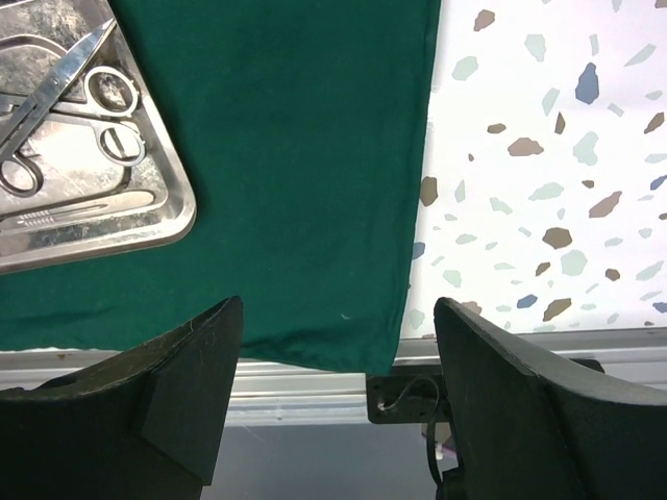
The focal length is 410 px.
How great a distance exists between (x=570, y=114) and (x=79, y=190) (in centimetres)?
30.3

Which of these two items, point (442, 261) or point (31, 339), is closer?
point (442, 261)

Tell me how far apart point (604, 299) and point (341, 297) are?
0.20 metres

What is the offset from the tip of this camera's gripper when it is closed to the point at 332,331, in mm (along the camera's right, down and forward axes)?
(-6, 40, 169)

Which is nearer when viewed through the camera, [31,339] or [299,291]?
[299,291]

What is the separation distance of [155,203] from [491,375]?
0.24m

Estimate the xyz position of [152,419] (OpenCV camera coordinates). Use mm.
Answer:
(-36, 31, 78)

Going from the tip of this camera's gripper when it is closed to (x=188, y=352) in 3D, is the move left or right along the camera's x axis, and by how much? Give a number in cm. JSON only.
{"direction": "left", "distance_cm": 3.5}

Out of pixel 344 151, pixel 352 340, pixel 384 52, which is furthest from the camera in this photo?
pixel 352 340

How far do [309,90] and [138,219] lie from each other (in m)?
0.14

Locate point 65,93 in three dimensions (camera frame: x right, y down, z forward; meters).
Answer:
(-0.156, -0.092, 0.228)

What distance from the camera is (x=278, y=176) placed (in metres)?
0.25

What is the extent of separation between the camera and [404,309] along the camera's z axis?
0.30 meters

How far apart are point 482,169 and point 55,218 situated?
281 mm

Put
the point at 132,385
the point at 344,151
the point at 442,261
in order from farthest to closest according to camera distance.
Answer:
the point at 442,261 → the point at 344,151 → the point at 132,385

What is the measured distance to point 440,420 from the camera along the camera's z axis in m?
0.35

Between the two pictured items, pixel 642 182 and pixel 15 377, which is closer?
pixel 642 182

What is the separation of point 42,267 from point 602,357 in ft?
1.44

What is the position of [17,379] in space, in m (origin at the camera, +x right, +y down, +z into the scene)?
(-0.295, 0.112, 0.368)

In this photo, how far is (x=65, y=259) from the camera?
11.34 inches

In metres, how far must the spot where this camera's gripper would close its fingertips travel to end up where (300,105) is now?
0.13

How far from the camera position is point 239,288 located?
30.4cm

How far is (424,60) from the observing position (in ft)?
0.70

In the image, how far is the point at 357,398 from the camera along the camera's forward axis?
37.6 cm

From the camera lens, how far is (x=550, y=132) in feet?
0.78

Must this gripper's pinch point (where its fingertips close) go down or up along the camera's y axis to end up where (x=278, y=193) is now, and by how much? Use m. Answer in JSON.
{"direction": "up", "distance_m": 0.058}

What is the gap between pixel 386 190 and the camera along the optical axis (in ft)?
0.84
